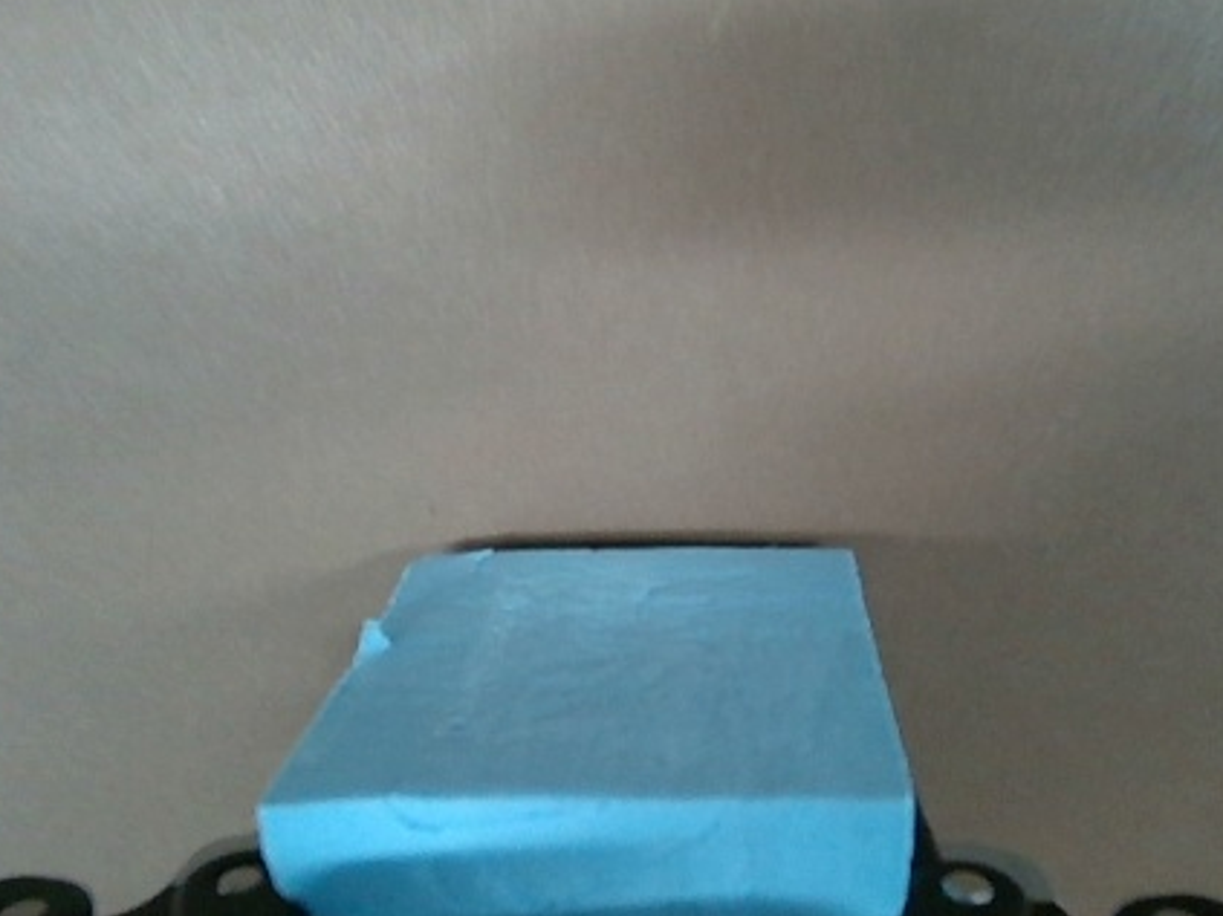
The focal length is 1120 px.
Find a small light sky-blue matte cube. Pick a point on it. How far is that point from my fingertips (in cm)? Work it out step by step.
Where the fingertips would meet: pixel (635, 823), depth ≈ 16.4 cm
Small light sky-blue matte cube: pixel (565, 732), depth ≈ 11.6 cm
Ahead = object depth - fingertip depth = 11.6 - 16.4 = -4.8 cm
Right of the fingertips ≈ -0.4 cm
Down from the fingertips ≈ -2.8 cm
Total distance = sqrt(ahead^2 + right^2 + down^2) = sqrt((-4.8)^2 + (-0.4)^2 + (-2.8)^2) = 5.6 cm
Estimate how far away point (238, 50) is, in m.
0.144
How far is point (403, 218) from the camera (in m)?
0.149
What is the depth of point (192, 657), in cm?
16.6
